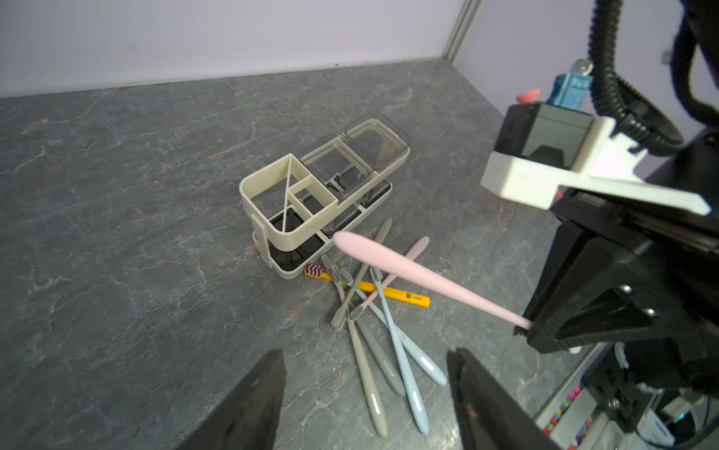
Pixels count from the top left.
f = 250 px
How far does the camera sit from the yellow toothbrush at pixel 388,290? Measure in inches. About 13.7 in
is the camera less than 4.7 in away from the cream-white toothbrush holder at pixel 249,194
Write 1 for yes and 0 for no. 0
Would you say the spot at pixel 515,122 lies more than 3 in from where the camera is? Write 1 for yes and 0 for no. 1
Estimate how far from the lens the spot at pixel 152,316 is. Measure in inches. About 11.0 in
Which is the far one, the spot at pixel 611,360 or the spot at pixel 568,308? The spot at pixel 611,360
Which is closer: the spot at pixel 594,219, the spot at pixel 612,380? The spot at pixel 594,219
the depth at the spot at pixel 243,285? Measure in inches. About 12.5 in
